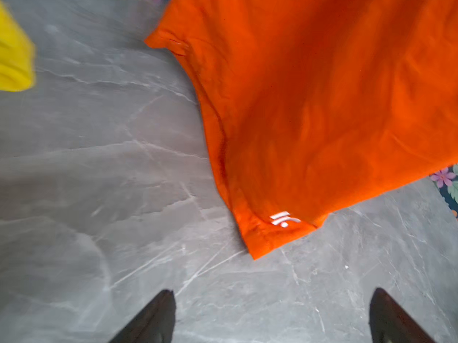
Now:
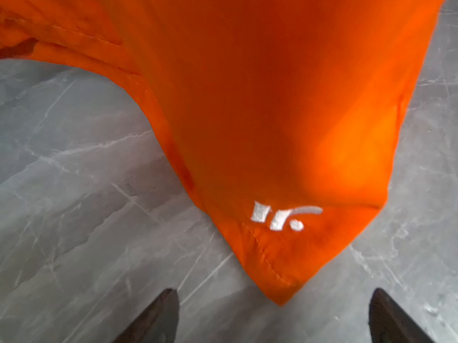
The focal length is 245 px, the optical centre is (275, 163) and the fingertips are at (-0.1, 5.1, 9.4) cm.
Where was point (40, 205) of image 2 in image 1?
[132, 174]
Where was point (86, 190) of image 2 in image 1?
[164, 178]
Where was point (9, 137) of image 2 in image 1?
[112, 112]
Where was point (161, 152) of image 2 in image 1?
[211, 175]
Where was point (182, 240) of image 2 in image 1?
[216, 234]
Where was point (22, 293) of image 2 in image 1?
[117, 227]
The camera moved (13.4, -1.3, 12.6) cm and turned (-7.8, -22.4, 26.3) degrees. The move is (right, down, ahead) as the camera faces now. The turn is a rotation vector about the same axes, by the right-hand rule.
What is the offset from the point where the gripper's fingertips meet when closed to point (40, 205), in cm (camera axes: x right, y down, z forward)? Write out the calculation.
Match in image 1: (132, 174)
Lens distortion: small
With the camera's turn undone = (132, 174) rotated by (7.8, 22.4, -26.3) degrees = (249, 176)
Shift in x = 249 - 40 = 209 px
Pixels from centre = 249 - 275 = -26 px
Depth = (focal length * move right - pixels from centre * move ahead) / shift = (245 * 13.4 - (-26) * 12.6) / 209 = (3283 - (-327.6)) / 209 = 3610.6 / 209 = 17.3 cm
Right of the camera ~ -16.7 cm
Down from the camera ~ 2.8 cm
Offset = (right, down, depth) - fingertips = (-16.7, 2.8, 17.3) - (-0.1, 5.1, 9.4) = (-16.6, -2.3, 7.9) cm
If I closed now, would that point be between the fingertips? no
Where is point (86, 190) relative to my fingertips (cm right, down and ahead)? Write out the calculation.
Match in image 1: (164, 178)
Lens distortion: small
With the camera's turn undone = (164, 178) rotated by (7.8, 22.4, -26.3) degrees = (273, 168)
Shift in x = 273 - 86 = 187 px
Pixels from centre = 273 - 275 = -2 px
Depth = (focal length * move right - pixels from centre * move ahead) / shift = (245 * 13.4 - (-2) * 12.6) / 187 = (3283 - (-25.2)) / 187 = 3308.2 / 187 = 17.7 cm
Right of the camera ~ -13.7 cm
Down from the camera ~ 1.8 cm
Offset = (right, down, depth) - fingertips = (-13.7, 1.8, 17.7) - (-0.1, 5.1, 9.4) = (-13.6, -3.3, 8.3) cm
If I closed now, would that point be between the fingertips? no
